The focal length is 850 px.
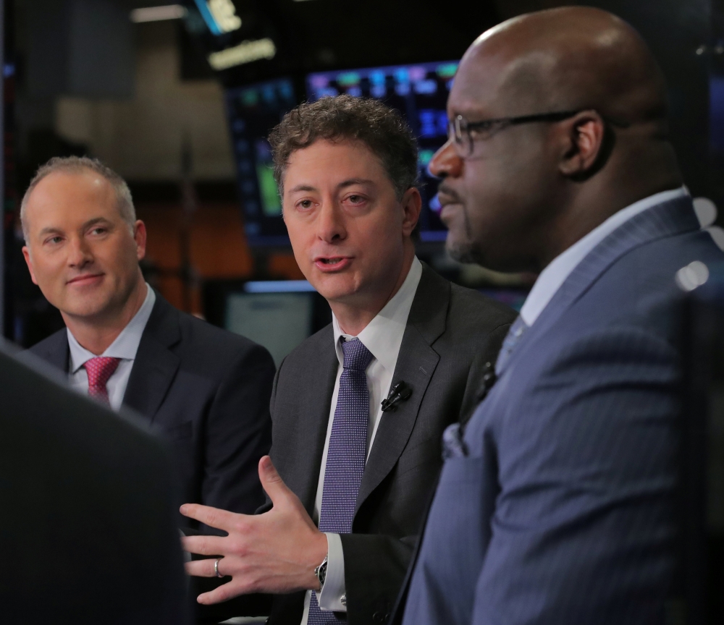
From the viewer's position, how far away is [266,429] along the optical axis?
1.93m

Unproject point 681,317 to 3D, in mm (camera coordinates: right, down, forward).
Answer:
(188, 3, 501)

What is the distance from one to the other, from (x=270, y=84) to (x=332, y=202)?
2835 mm

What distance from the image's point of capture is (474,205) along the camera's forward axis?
1006mm

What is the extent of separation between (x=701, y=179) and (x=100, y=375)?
60.5 inches

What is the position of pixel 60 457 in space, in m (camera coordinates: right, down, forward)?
(-0.14, 0.07, 0.39)

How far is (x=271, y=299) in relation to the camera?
110 inches

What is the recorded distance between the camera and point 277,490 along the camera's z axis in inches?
52.5

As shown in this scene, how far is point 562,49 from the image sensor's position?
3.05ft

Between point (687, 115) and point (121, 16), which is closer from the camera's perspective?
point (687, 115)

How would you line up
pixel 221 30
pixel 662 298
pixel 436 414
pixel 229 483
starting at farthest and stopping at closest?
pixel 221 30 → pixel 229 483 → pixel 436 414 → pixel 662 298

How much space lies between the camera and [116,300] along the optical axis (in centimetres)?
203

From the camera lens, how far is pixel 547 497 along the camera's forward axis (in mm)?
777

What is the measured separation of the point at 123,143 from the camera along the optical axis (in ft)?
33.5

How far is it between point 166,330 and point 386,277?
27.7 inches

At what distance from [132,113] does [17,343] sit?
7.83 m

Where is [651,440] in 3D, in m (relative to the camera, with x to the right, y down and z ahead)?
(0.26, 0.11, 0.76)

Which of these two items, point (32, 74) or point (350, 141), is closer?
point (350, 141)

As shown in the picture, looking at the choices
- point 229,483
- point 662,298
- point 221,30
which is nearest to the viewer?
point 662,298

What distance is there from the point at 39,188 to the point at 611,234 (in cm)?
157

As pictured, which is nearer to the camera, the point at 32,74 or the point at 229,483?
the point at 229,483

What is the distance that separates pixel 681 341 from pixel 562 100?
49 centimetres

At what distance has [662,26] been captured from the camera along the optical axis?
2.31m
